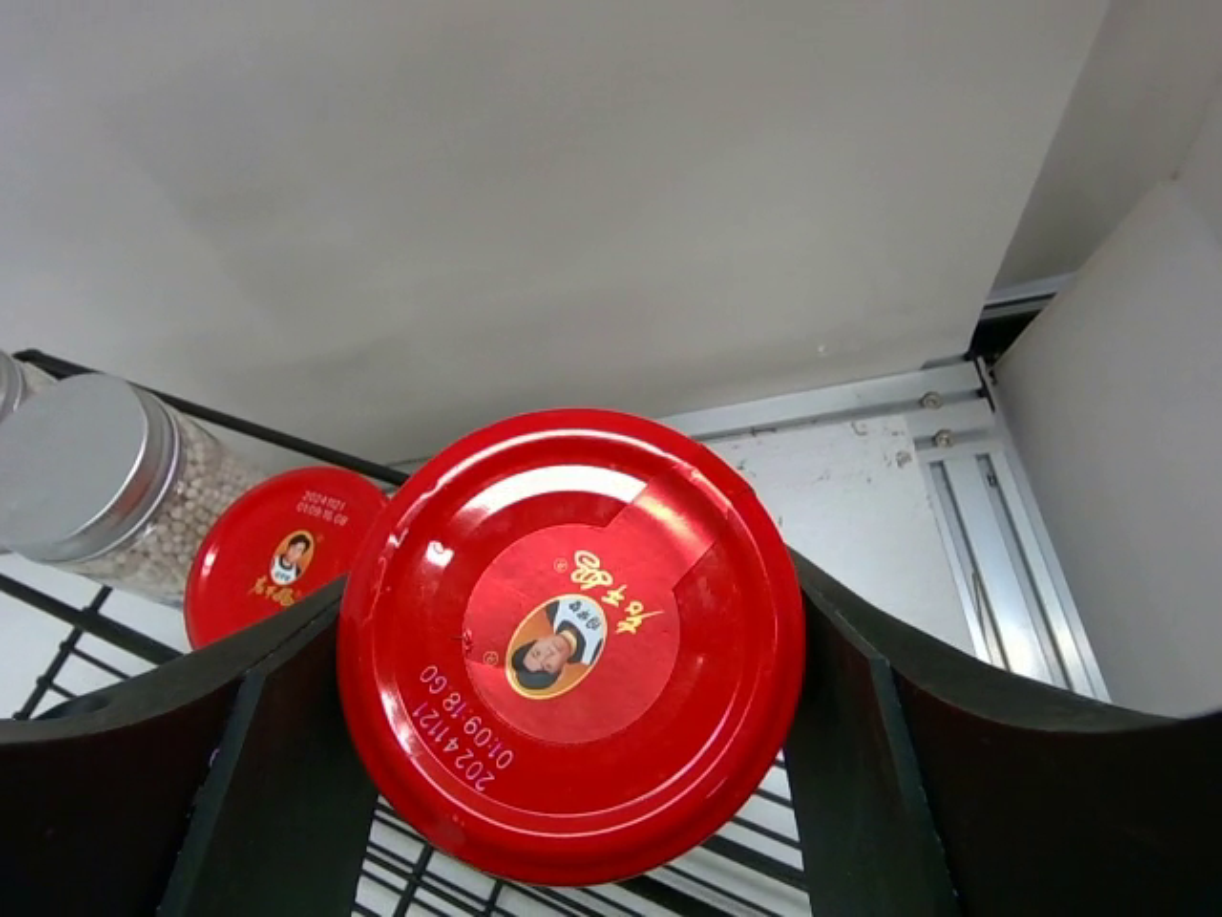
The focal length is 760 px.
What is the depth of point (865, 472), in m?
0.494
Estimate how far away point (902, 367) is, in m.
0.535
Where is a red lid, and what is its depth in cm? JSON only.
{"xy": [569, 621], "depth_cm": 10.4}
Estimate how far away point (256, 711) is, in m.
0.072
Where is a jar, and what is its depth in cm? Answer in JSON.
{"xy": [117, 486], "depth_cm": 21.4}
